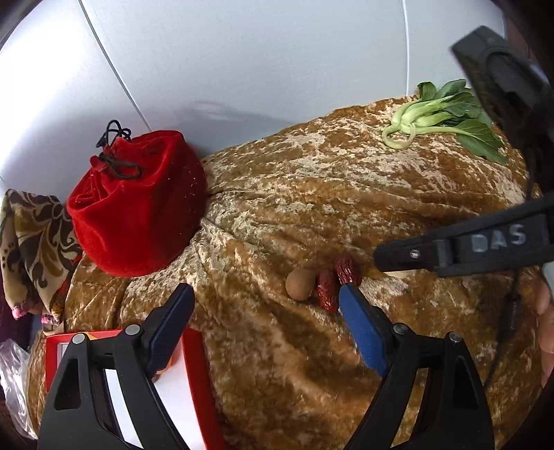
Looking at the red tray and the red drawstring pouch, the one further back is the red drawstring pouch.
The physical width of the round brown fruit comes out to 0.022 m.
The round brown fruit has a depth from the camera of 0.143 m.
